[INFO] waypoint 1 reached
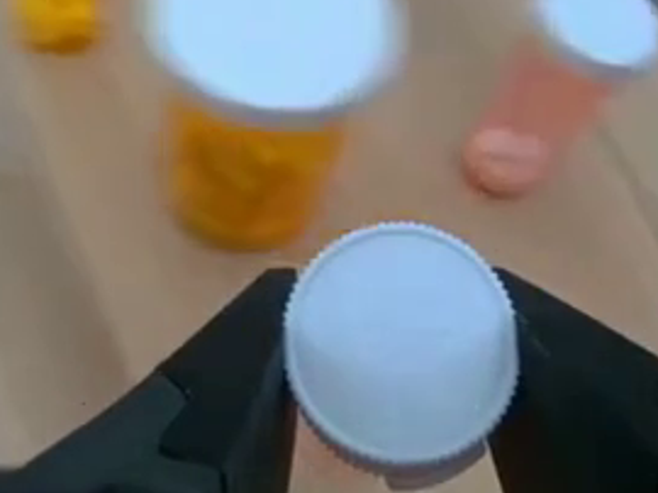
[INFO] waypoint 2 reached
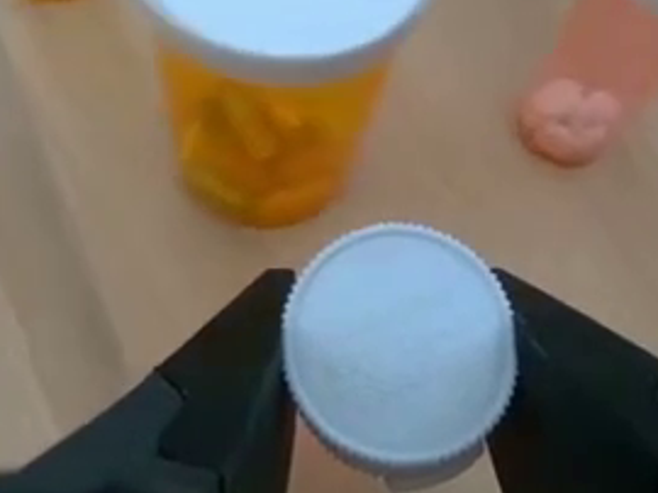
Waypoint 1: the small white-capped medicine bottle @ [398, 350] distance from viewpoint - 8.8 cm.
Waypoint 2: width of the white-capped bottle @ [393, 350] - 2.7 cm.
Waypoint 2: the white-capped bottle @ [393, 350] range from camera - 8.8 cm.
